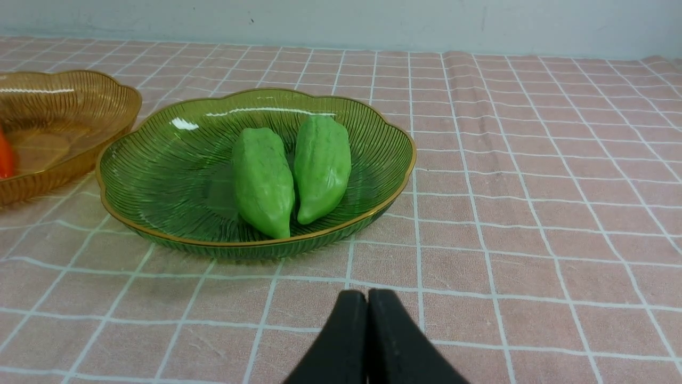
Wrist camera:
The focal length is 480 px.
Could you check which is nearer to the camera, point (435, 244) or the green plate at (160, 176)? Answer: point (435, 244)
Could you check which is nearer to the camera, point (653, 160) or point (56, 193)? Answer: point (56, 193)
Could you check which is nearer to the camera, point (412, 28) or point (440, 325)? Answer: point (440, 325)
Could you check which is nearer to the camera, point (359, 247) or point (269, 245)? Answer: point (269, 245)
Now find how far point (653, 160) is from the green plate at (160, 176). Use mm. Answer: It's about 453 millimetres.
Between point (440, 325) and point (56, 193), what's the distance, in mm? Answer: The distance is about 328 millimetres.
